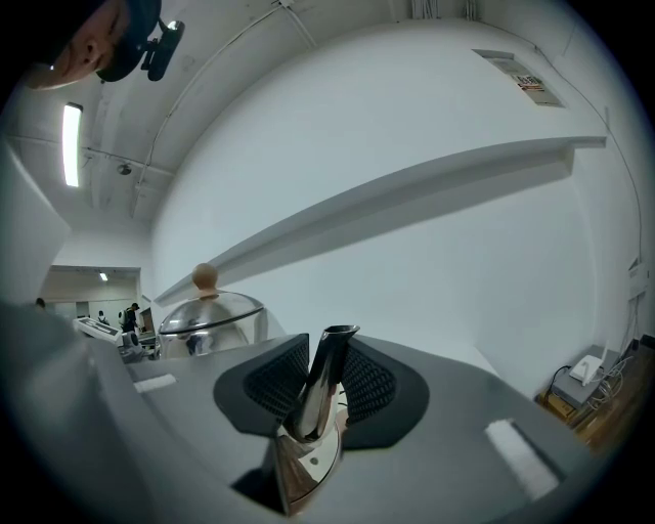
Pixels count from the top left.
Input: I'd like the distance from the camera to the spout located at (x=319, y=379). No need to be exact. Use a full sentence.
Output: The distance between the lens and the spout located at (x=319, y=379) is 0.09 metres.
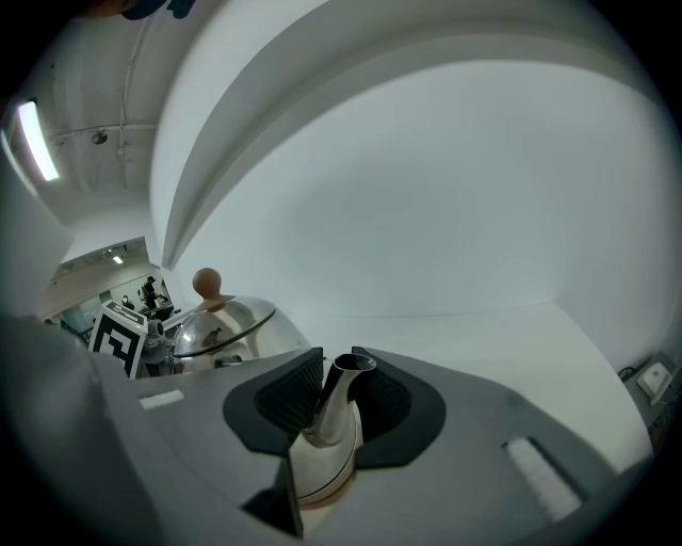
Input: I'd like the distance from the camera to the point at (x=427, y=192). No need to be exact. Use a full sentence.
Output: The distance between the lens and the point at (x=427, y=192) is 0.27 metres.
